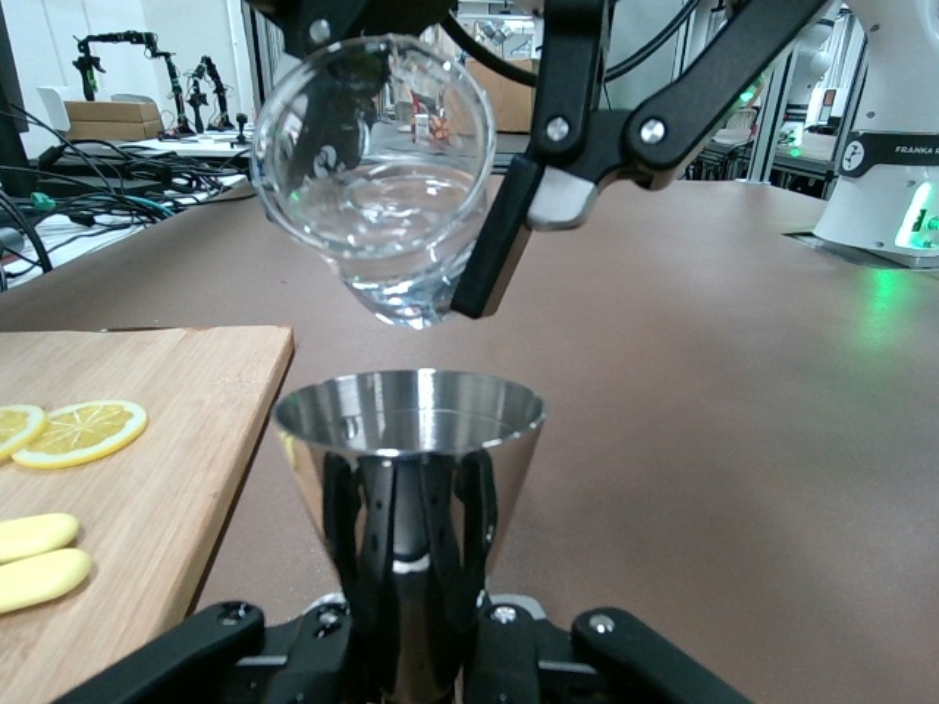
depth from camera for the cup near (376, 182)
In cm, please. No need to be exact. 17
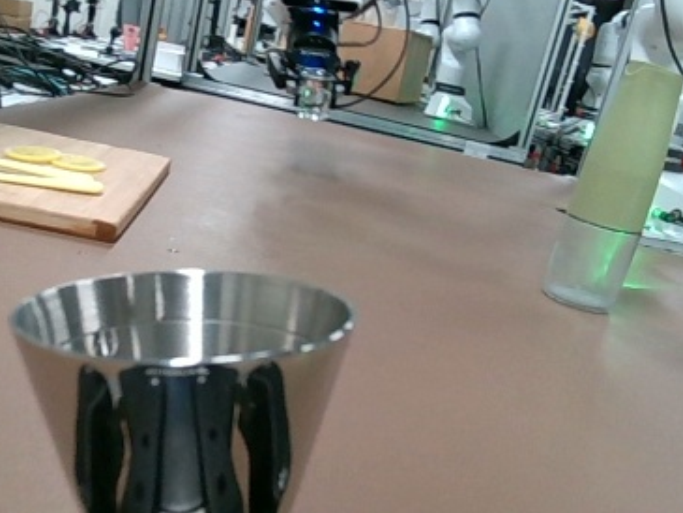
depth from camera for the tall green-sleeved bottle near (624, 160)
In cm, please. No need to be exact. 66
